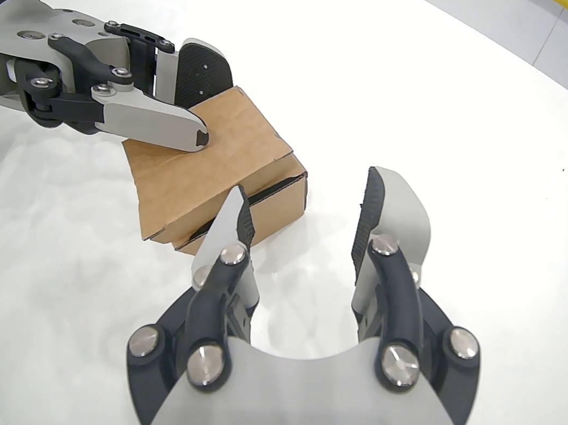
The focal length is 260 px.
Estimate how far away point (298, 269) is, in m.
0.22
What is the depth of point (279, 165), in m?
0.15
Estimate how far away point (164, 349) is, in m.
0.07
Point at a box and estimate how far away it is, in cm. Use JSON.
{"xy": [182, 188], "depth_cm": 14.2}
